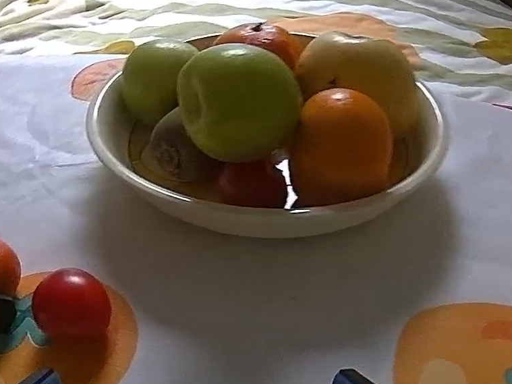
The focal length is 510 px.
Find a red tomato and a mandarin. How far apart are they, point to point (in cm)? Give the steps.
Red tomato: at (71, 303), depth ≈ 19.5 cm
Mandarin: at (341, 145), depth ≈ 20.2 cm
Offset in the image plane ≈ 12.8 cm
Depth offset = 20.2 − 19.5 = 0.7 cm
Distance = √(offset in the image plane² + depth offset²) = √(12.8² + 0.7²) = 12.8 cm
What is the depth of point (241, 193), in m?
0.224
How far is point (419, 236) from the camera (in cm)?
23.3
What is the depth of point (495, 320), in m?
0.194
